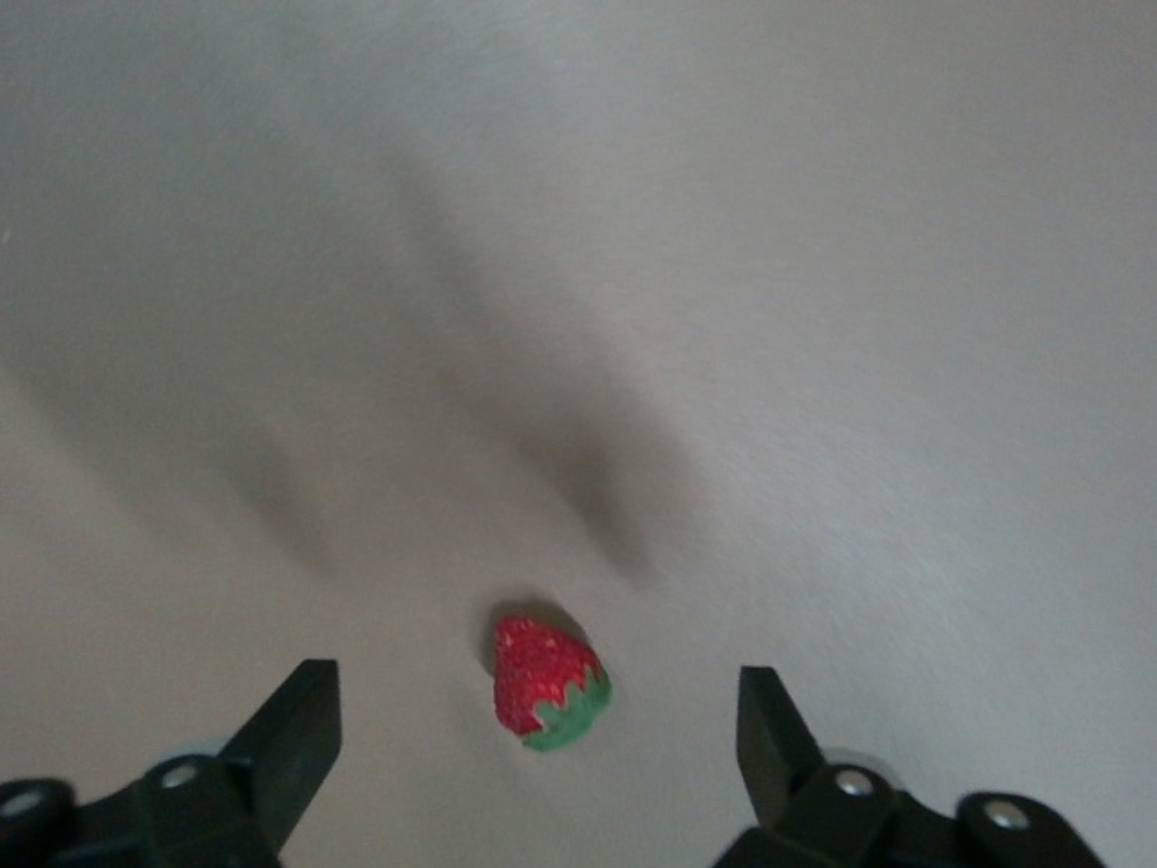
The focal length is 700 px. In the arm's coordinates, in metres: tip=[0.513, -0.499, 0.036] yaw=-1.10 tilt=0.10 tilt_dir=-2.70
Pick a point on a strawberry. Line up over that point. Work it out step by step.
Strawberry: pixel (546, 684)
Spot straight below the gripper: (546, 653)
Gap right in the picture ≈ 0.000 m
Gap up in the picture ≈ -0.007 m
Picture right, in the arm's axes = (cos(yaw), sin(yaw)) = (cos(-1.10), sin(-1.10)) = (0.454, -0.891)
Picture up, in the arm's axes = (-sin(yaw), cos(yaw)) = (0.891, 0.454)
Move = gap right · picture right + gap up · picture up = 0.000 · (0.454, -0.891) + (-0.007) · (0.891, 0.454) = (-0.006, -0.003) m
Target = tip + move = (0.513, -0.499) + (-0.006, -0.003) = (0.507, -0.502) m
Distance to move = √((-0.006)² + (-0.003)²) = 0.007 m
Lined up to begin with (within 0.02 m)? 0.007 < 0.02, so yes
